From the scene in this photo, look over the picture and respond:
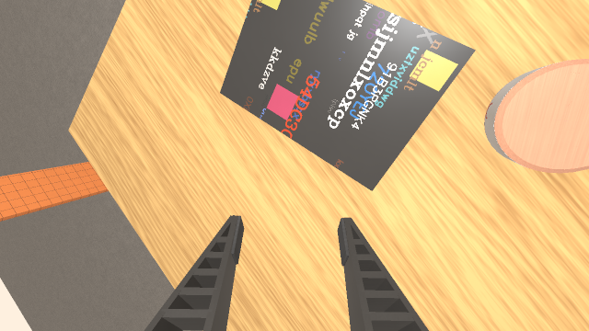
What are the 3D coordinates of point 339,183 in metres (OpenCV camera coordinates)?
(0.055, 0.022, 0.295)

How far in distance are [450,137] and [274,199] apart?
0.732 feet

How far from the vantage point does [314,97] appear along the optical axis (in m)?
0.25

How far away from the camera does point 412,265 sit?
281 millimetres

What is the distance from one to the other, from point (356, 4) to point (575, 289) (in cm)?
33.8

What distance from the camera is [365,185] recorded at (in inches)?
9.89

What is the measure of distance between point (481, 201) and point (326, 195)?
0.16 metres

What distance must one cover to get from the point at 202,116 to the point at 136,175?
0.21 m

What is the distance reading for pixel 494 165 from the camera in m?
0.23

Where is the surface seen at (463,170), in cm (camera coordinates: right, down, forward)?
(17.1, 0.5, 24.1)

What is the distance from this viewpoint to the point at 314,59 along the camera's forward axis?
0.803 feet

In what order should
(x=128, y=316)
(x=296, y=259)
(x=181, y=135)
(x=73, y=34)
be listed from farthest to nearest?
(x=128, y=316) → (x=73, y=34) → (x=181, y=135) → (x=296, y=259)

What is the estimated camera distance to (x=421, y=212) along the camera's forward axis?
26.4 centimetres

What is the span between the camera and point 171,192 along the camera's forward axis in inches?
16.61

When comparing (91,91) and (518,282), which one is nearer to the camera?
(518,282)

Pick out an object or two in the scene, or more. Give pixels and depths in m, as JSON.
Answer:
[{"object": "book", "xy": [341, 78], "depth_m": 0.238}, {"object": "can", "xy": [543, 118], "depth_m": 0.183}]

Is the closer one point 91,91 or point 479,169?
point 479,169

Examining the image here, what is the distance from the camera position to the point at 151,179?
0.44m
